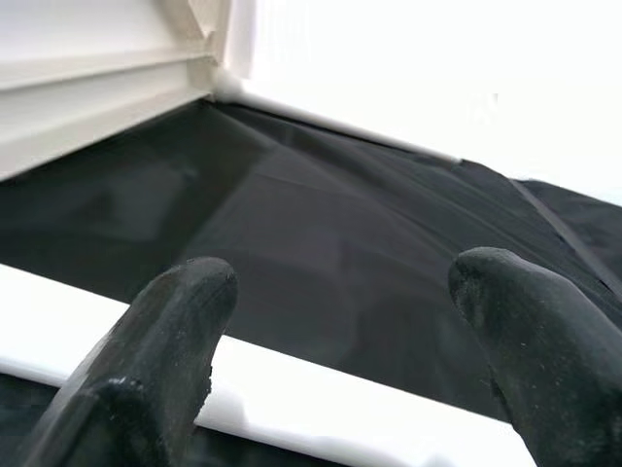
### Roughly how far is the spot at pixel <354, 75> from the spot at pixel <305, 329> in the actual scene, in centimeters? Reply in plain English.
Straight-line distance, the spot at pixel <354, 75> to the spot at pixel <305, 329>: 44 cm.

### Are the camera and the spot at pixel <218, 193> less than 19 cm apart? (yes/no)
no

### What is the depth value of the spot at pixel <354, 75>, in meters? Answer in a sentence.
Seen from the camera, the spot at pixel <354, 75> lies at a depth of 0.55 m.

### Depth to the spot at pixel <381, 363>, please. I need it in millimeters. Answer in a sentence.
In this image, the depth of the spot at pixel <381, 363> is roughly 182 mm.

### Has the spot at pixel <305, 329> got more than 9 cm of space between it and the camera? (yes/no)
yes

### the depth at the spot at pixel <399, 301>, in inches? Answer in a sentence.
Along the camera's viewing axis, the spot at pixel <399, 301> is 9 in out.

